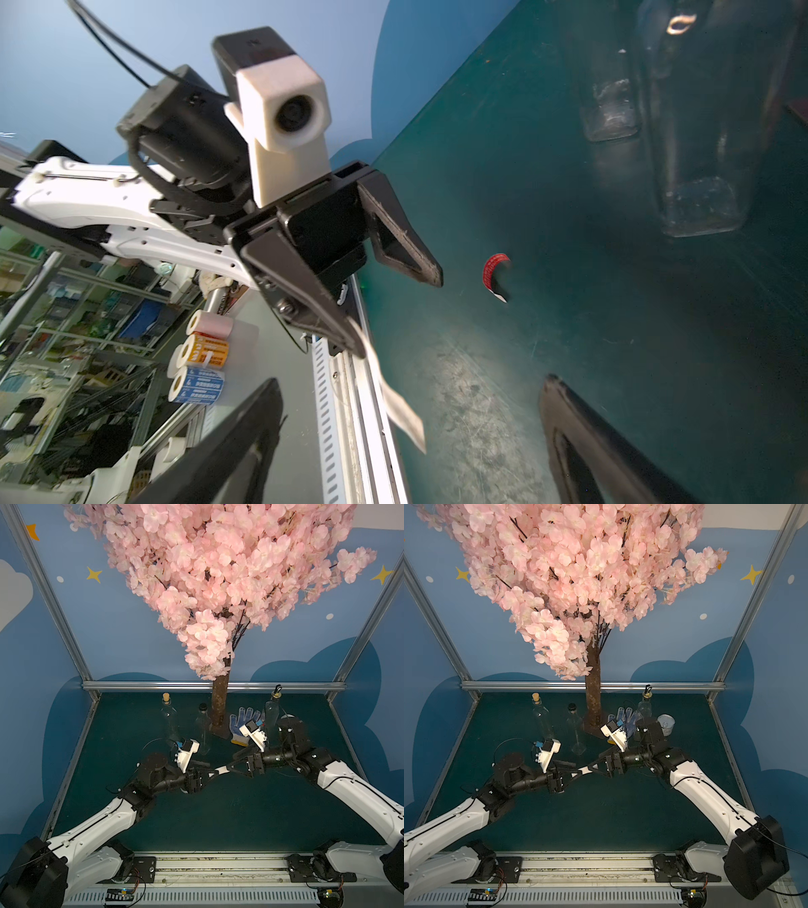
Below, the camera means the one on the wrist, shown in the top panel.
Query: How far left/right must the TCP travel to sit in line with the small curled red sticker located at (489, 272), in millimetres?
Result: Best guess: 107 mm to the right.
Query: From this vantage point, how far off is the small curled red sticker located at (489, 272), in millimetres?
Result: Around 368 mm.
